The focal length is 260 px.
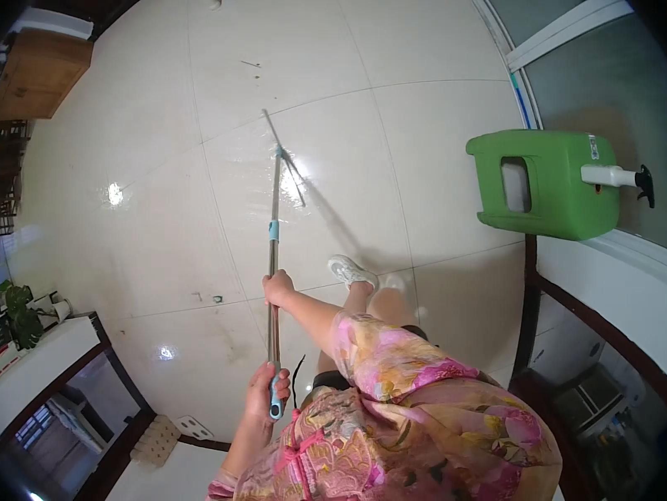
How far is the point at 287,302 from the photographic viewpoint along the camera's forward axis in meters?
0.444

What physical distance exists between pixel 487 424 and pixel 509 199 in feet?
3.993

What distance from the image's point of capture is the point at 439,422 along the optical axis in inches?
4.68

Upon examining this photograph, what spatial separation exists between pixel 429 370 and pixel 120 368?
8.423 ft

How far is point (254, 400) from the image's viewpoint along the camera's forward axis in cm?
34.9

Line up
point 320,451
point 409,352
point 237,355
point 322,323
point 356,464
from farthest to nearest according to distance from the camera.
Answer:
1. point 237,355
2. point 322,323
3. point 409,352
4. point 320,451
5. point 356,464

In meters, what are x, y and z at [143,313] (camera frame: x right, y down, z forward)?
(-1.234, 0.403, 1.288)

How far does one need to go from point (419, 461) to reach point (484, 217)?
1.043 metres

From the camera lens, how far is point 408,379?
0.628 ft

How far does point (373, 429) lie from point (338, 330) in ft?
0.523

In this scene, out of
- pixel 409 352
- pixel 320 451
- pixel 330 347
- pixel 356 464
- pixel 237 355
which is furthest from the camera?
pixel 237 355

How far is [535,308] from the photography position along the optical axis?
3.525 feet

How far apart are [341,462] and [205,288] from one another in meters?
1.267

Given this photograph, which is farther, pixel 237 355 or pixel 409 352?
pixel 237 355

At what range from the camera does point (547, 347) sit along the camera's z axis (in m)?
1.199

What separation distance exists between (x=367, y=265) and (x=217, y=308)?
79.9 centimetres

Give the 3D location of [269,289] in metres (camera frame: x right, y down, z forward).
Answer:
(-0.125, 0.077, 0.489)

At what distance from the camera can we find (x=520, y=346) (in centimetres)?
114.3

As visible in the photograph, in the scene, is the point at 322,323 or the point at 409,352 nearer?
the point at 409,352

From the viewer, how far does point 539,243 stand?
2.873 feet

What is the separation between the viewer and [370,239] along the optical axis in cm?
107.2

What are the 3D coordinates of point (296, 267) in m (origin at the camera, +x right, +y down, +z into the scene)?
(-0.154, 0.072, 1.059)
